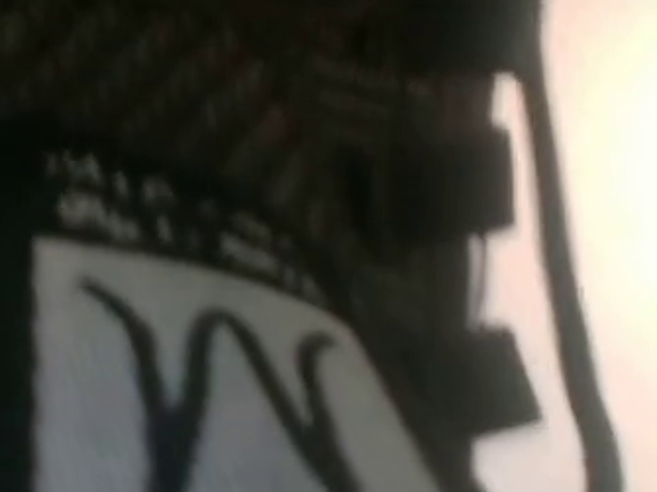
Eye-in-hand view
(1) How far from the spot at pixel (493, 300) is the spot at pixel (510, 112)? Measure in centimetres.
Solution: 3.0 centimetres
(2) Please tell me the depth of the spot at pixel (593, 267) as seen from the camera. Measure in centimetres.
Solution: 20.0 centimetres
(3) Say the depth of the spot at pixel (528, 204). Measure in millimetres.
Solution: 193 millimetres
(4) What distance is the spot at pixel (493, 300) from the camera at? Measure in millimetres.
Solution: 195 millimetres
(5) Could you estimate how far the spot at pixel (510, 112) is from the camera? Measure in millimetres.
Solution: 187 millimetres
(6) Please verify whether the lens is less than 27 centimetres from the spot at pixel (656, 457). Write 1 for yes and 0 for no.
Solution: 1
